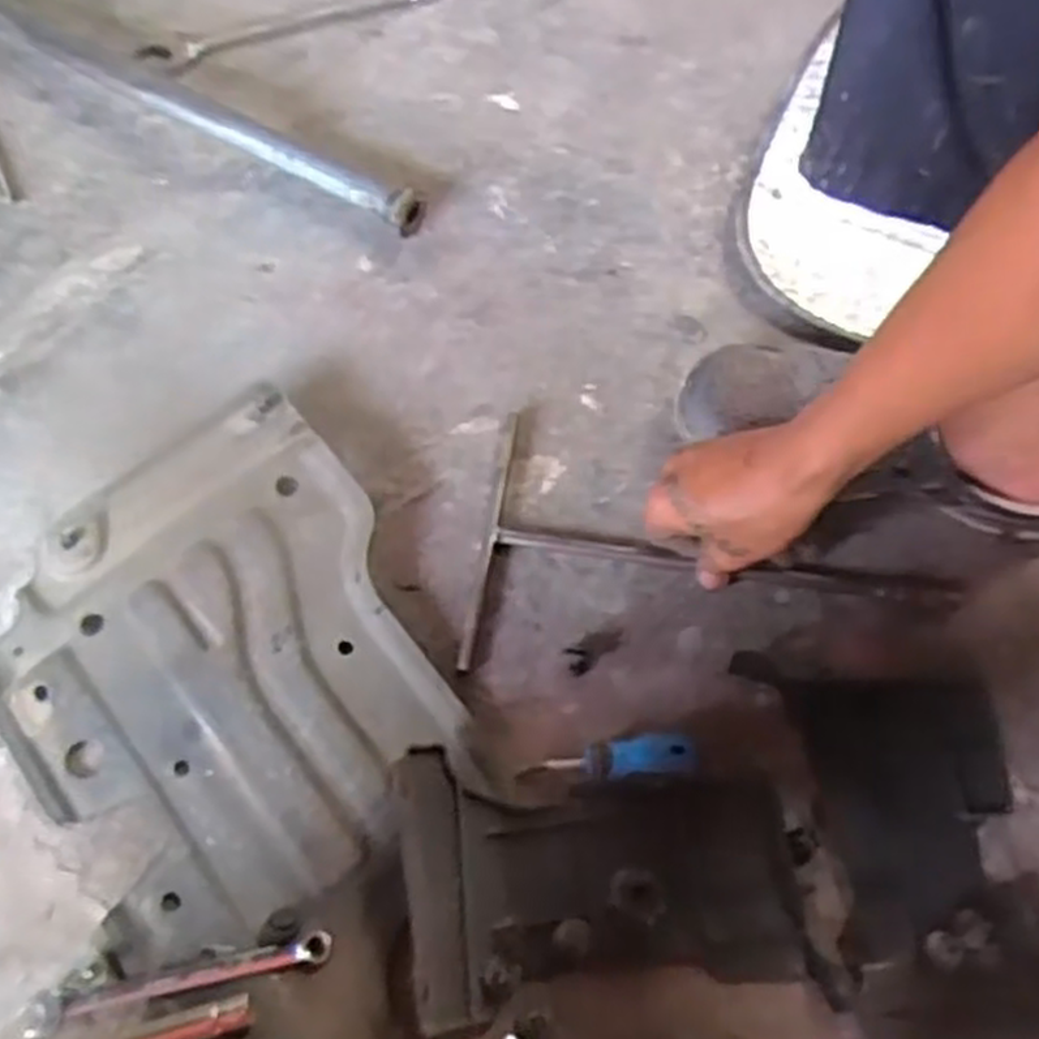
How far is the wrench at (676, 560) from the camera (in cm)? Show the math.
Edges: (456, 655), (959, 585)
Real size across the view ≈ 32.0 cm
Apparent size = sqrt((959 - 456)^2 + (655 - 585)^2) = 508 px
Focal length ≈ 1020 px
Distance = focal length * real size / apparent size = 1020 * 32.0 / 508 = 64.3 cm
